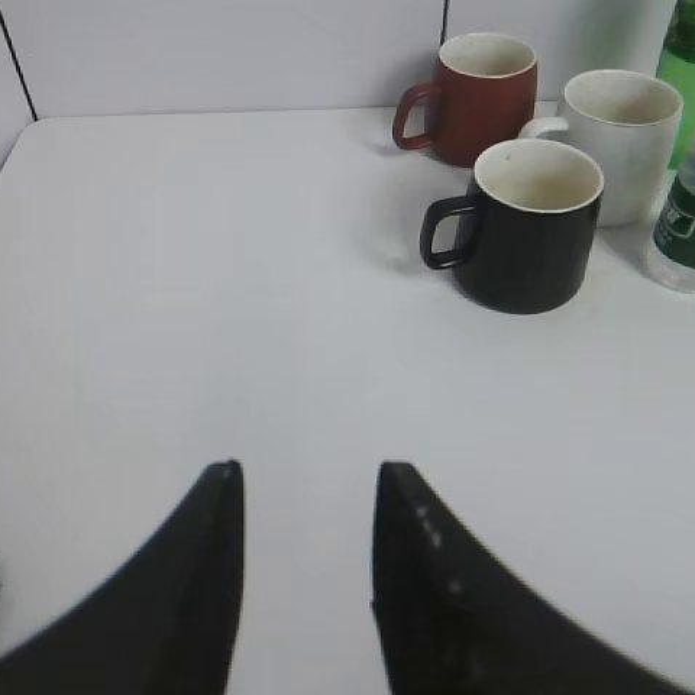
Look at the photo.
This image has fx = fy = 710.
What width must the gripper clear to close on the black cup? [centimeters] About 10.3cm.
Please compare the black cup and the dark red mug @ (472, 93) and say which is nearer to the camera. The black cup.
